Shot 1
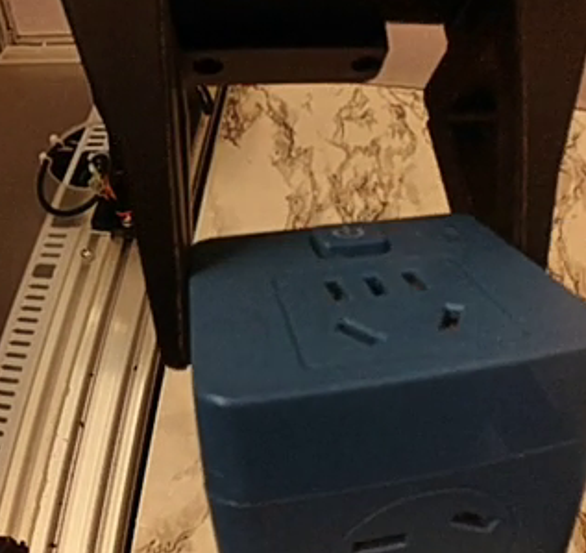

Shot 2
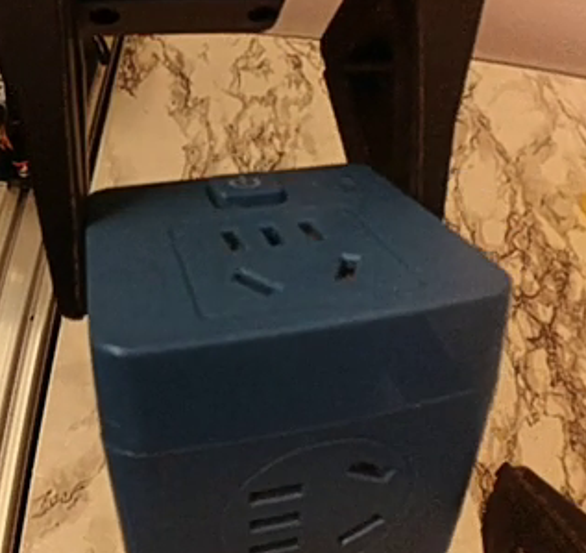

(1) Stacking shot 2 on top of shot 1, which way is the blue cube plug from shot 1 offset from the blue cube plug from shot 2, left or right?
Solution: right
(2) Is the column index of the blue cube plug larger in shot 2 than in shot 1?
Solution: no
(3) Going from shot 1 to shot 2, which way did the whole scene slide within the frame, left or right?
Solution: left
